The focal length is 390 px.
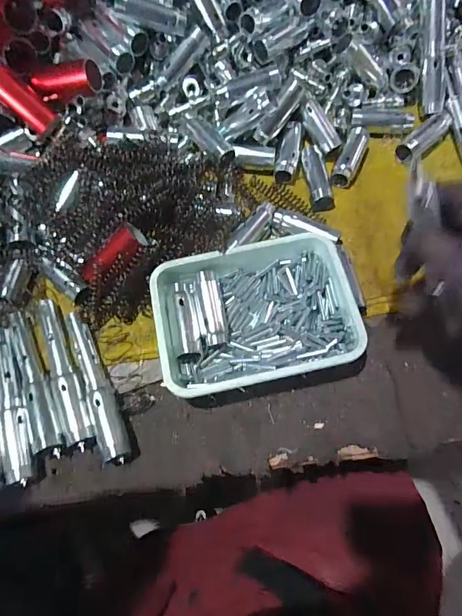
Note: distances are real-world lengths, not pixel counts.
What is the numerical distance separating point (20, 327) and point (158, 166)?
0.672 feet

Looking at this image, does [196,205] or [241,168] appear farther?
[241,168]

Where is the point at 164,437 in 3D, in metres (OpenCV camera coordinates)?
(-0.059, 0.114, 0.342)

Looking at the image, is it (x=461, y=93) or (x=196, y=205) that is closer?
(x=196, y=205)

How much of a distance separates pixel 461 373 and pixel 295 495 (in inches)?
10.18

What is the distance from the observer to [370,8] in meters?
0.43

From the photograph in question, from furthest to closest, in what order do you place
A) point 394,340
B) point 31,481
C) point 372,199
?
point 372,199 > point 394,340 > point 31,481

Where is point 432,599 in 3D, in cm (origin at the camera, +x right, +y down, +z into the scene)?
(23.4, 33.8, 44.8)

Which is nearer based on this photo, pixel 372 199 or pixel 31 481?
pixel 31 481

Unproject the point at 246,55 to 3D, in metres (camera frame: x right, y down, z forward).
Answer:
(0.017, -0.280, 0.427)

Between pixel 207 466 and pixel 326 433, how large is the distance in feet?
0.35

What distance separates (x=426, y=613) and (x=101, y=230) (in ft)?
1.79

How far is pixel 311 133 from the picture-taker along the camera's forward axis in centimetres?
42.9

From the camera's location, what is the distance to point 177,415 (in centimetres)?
34.6

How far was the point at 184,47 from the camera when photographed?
0.41 meters

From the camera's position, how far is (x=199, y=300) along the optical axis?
355 mm

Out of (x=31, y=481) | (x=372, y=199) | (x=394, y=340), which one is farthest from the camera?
(x=372, y=199)

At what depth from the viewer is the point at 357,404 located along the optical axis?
344mm

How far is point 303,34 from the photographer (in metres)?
0.42

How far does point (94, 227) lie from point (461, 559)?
0.97 metres

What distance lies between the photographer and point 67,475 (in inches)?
13.25

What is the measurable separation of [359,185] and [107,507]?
0.79 m

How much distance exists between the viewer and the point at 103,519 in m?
0.80
